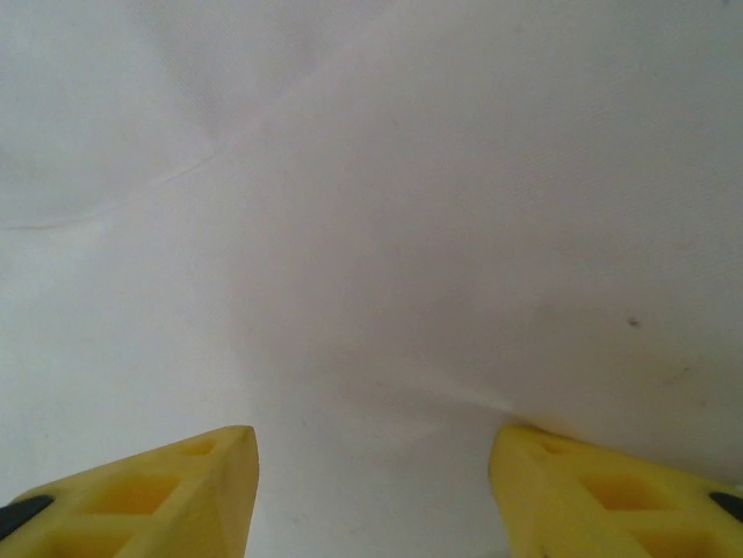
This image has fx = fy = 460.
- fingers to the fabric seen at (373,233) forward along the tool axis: 2 centimetres
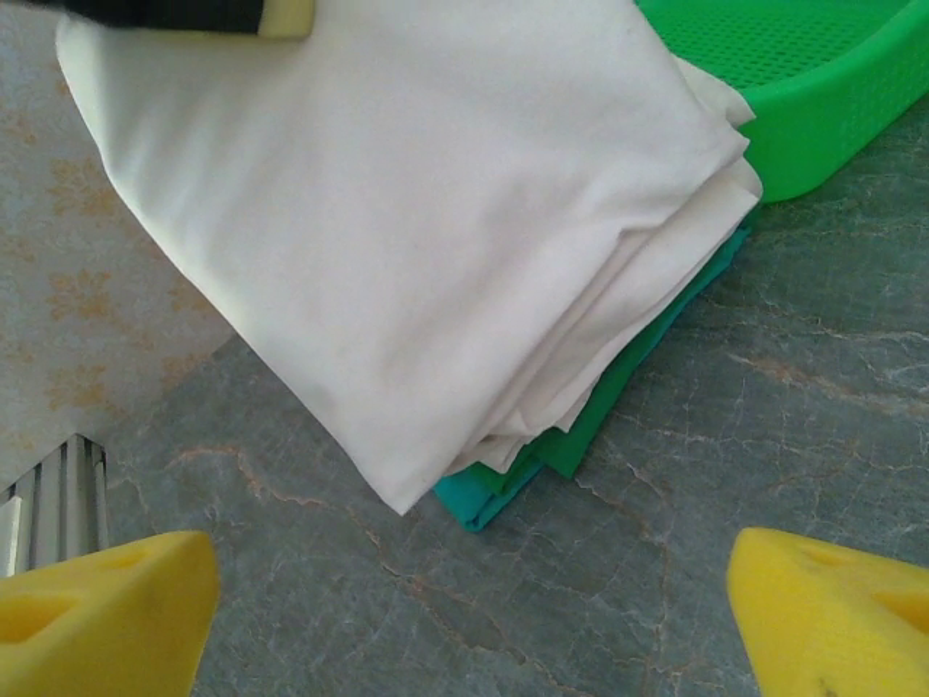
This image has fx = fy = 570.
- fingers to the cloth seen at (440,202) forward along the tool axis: 16 centimetres
